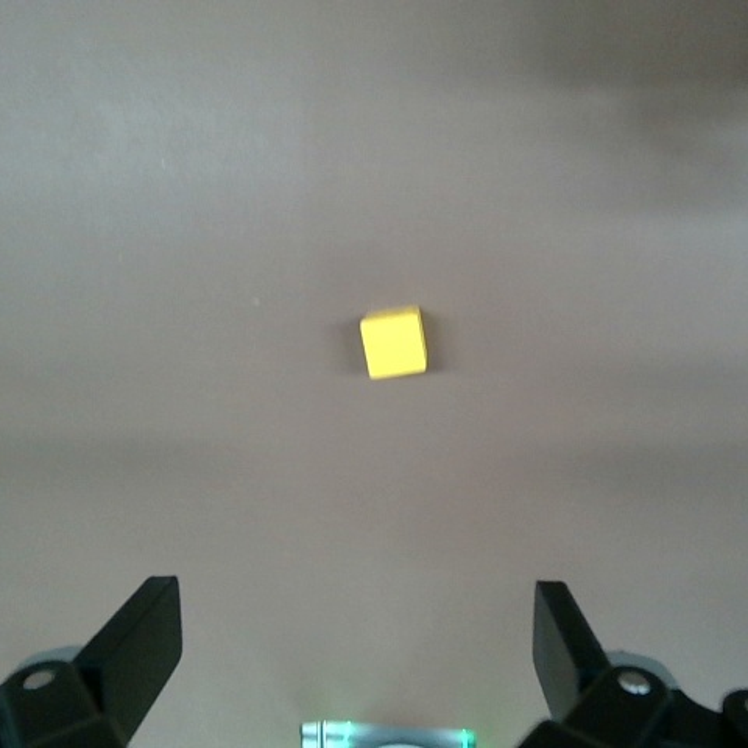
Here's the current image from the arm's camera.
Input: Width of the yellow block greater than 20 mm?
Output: yes
